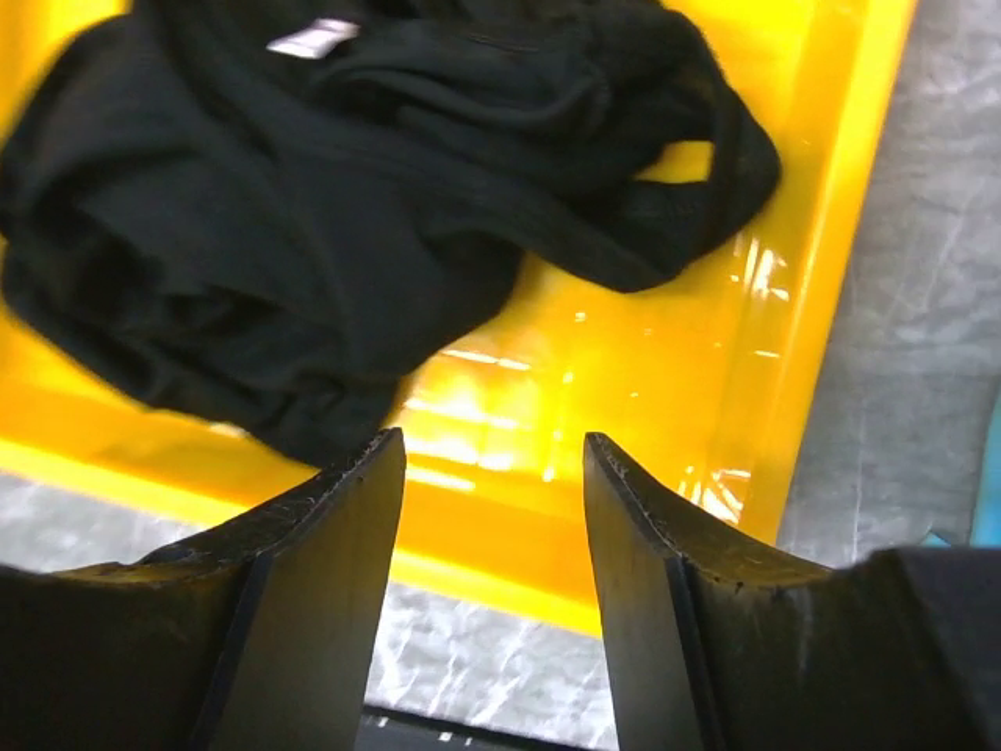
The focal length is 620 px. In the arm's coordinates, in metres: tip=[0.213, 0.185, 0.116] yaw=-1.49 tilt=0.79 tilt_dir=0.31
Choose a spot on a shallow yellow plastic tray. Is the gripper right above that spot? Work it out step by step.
Shallow yellow plastic tray: pixel (696, 368)
Where the gripper would land: (560, 389)
Offset right in the image ≈ 0.054 m
Offset up in the image ≈ 0.010 m
Image right, in the arm's axes = (cos(yaw), sin(yaw)) = (cos(-1.49), sin(-1.49)) = (0.081, -0.997)
Image up, in the arm's axes = (-sin(yaw), cos(yaw)) = (0.997, 0.081)
Move = offset right · image right + offset up · image up = 0.054 · (0.081, -0.997) + 0.010 · (0.997, 0.081) = (0.014, -0.053) m
Goal = tip + move = (0.213, 0.185) + (0.014, -0.053) = (0.227, 0.132) m
Length of the move = √(0.014² + (-0.053)²) = 0.055 m
Lined up (within 0.02 m)? 0.055 ≥ 0.02, so no
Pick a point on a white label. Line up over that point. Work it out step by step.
White label: pixel (310, 43)
Where the gripper would land: (560, 389)
Offset right in the image ≈ -0.072 m
Offset up in the image ≈ 0.119 m
Image right, in the arm's axes = (cos(yaw), sin(yaw)) = (cos(-1.49), sin(-1.49)) = (0.081, -0.997)
Image up, in the arm's axes = (-sin(yaw), cos(yaw)) = (0.997, 0.081)
Move = offset right · image right + offset up · image up = -0.072 · (0.081, -0.997) + 0.119 · (0.997, 0.081) = (0.113, 0.081) m
Goal = tip + move = (0.213, 0.185) + (0.113, 0.081) = (0.326, 0.266) m
Length of the move = √(0.113² + 0.081²) = 0.139 m
Lined up to begin with (within 0.02 m)? 0.139 ≥ 0.02, so no
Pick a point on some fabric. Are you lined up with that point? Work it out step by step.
Fabric: pixel (252, 233)
Where the gripper would land: (560, 389)
Offset right in the image ≈ -0.099 m
Offset up in the image ≈ 0.059 m
Image right, in the arm's axes = (cos(yaw), sin(yaw)) = (cos(-1.49), sin(-1.49)) = (0.081, -0.997)
Image up, in the arm's axes = (-sin(yaw), cos(yaw)) = (0.997, 0.081)
Move = offset right · image right + offset up · image up = -0.099 · (0.081, -0.997) + 0.059 · (0.997, 0.081) = (0.051, 0.103) m
Goal = tip + move = (0.213, 0.185) + (0.051, 0.103) = (0.264, 0.288) m
Length of the move = √(0.051² + 0.103²) = 0.115 m
Lined up (within 0.02 m)? 0.115 ≥ 0.02, so no
